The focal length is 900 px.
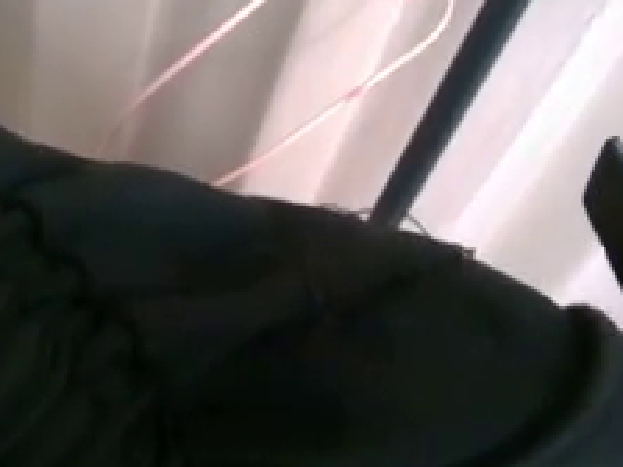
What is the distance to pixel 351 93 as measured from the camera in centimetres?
83.7

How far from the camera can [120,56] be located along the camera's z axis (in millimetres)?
772

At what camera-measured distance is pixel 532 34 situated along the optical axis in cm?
80.6

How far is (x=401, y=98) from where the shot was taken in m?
0.852

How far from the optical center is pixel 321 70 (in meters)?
0.817

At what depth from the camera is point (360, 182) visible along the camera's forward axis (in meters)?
0.935

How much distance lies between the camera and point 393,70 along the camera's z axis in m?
0.823

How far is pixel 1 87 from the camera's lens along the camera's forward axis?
30.59 inches

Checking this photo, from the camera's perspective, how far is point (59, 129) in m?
0.829
